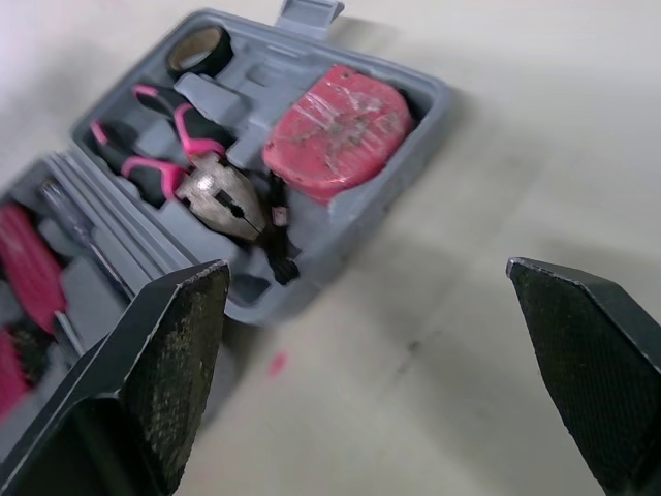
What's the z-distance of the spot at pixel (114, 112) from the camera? 23.4 centimetres
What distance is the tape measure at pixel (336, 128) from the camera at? 15.9 centimetres
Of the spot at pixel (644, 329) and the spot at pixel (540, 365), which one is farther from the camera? The spot at pixel (540, 365)
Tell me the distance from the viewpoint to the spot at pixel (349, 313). 14.1 centimetres
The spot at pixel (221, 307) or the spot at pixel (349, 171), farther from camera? The spot at pixel (349, 171)
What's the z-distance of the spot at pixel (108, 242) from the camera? 19.0 centimetres
